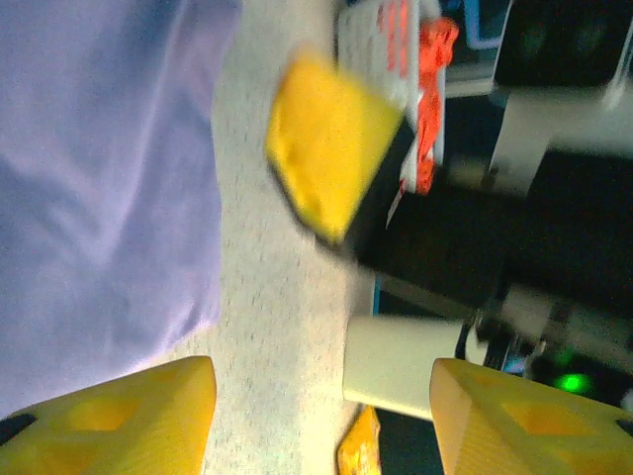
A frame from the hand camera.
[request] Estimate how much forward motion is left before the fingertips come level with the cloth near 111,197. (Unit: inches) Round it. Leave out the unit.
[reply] 4
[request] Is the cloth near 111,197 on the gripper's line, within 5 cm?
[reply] nope
